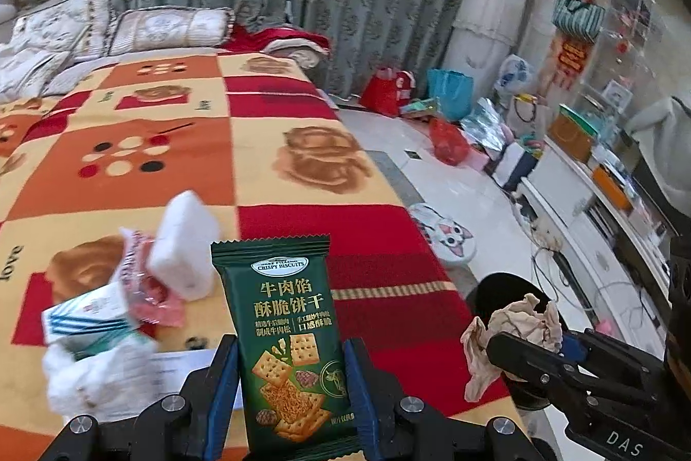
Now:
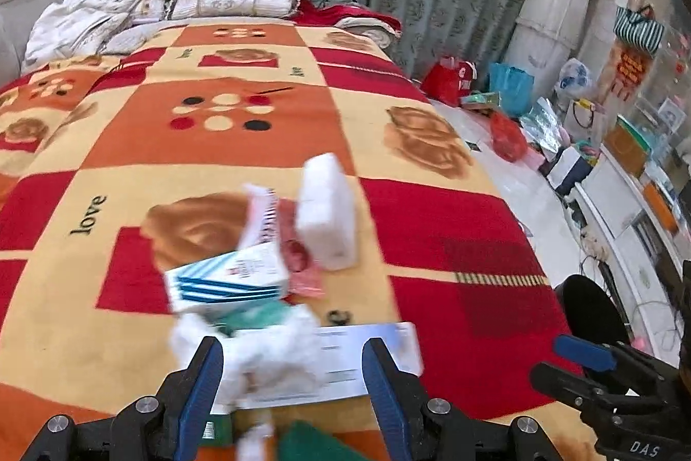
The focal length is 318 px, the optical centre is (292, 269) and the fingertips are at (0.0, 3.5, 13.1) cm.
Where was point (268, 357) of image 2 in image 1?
[89, 379]
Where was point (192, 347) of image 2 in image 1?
[50, 370]
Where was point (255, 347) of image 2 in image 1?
[82, 370]
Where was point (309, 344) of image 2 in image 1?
[124, 368]
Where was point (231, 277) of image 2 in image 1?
[85, 313]
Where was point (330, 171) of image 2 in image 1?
[186, 207]
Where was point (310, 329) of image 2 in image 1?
[130, 354]
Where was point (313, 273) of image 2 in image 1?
[175, 304]
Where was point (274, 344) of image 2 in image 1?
[94, 368]
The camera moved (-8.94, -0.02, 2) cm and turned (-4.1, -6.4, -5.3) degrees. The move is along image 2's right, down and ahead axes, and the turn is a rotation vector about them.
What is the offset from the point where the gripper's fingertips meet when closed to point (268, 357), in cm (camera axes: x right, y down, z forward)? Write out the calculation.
Match in image 1: (89, 379)
Lens distortion: too large to triangulate
Depth by eye ≈ 14.2 cm
Right of the camera = (x - centre x) * depth / focal length = (268 - 292) * 14.2 / 318 = -1.1 cm
Down from the camera = (y - centre y) * depth / focal length = (357 - 269) * 14.2 / 318 = 3.9 cm
Offset = (right, down, depth) - fingertips = (-1.1, 3.9, 14.2) - (0.0, 3.5, 13.1) = (-1.1, 0.4, 1.1) cm
Between the fingers? maybe
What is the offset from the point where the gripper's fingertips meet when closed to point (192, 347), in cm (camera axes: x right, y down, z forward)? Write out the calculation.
Match in image 1: (50, 370)
Lens distortion: too large to triangulate
Depth by eye ≈ 15.2 cm
Right of the camera ≈ -5.1 cm
Down from the camera ≈ 3.9 cm
Offset = (right, down, depth) - fingertips = (-5.1, 3.9, 15.2) - (0.0, 3.5, 13.1) = (-5.1, 0.4, 2.1) cm
Between the fingers? no
